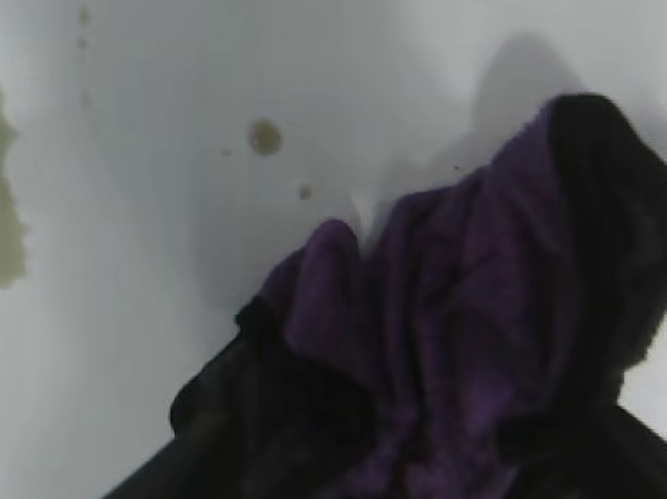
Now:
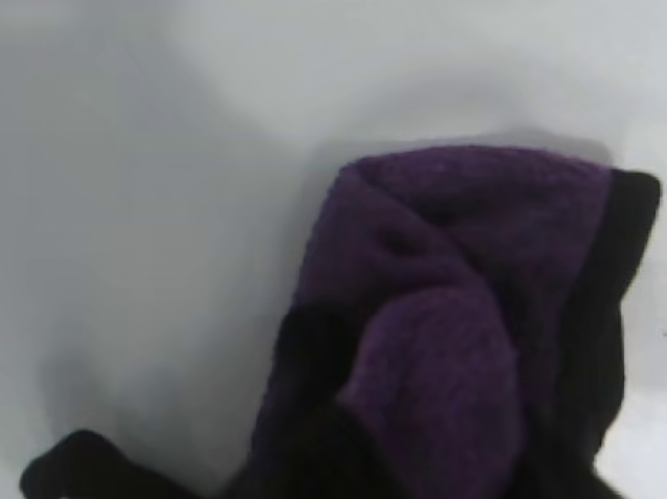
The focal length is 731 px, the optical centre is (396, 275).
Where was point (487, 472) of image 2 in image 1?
on the gripper
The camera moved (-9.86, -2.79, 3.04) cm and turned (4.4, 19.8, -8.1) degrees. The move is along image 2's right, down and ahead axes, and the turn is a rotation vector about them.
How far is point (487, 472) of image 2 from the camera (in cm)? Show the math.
Same point in image 1: it moves with the camera, so can't triangulate
Estimated depth ≈ 10.4 cm
